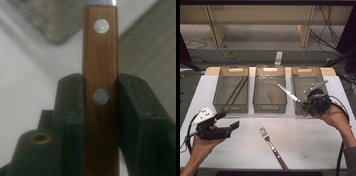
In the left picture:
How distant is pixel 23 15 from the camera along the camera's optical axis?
0.760 ft

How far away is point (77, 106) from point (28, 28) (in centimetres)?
17.9

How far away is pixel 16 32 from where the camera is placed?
0.234 meters

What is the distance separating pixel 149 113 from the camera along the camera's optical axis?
7.3 cm

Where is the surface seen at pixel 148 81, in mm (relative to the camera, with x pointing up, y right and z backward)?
(6, 53, -235)

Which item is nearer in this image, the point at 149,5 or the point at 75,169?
the point at 75,169

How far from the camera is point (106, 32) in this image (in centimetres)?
8.6

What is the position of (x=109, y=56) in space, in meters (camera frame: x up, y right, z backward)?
(0.010, 0.007, -0.086)

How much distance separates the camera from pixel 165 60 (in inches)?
9.54

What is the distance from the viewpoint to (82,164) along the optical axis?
7.2 cm

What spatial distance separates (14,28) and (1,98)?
6.4 cm

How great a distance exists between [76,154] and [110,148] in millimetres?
20

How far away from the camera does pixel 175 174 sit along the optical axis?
0.064m

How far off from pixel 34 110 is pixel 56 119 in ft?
0.495

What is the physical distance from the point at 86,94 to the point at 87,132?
0.012 metres

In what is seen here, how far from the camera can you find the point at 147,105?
0.076 meters

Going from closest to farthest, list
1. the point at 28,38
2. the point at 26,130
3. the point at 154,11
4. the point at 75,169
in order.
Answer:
the point at 75,169, the point at 26,130, the point at 28,38, the point at 154,11

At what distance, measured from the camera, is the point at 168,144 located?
0.069m

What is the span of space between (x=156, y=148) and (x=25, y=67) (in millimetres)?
173

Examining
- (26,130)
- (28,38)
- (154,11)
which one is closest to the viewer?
(26,130)

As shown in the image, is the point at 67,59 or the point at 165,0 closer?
the point at 67,59

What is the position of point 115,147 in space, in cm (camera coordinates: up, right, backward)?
(-1.9, 0.9, -8.9)

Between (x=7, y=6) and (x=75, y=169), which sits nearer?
(x=75, y=169)
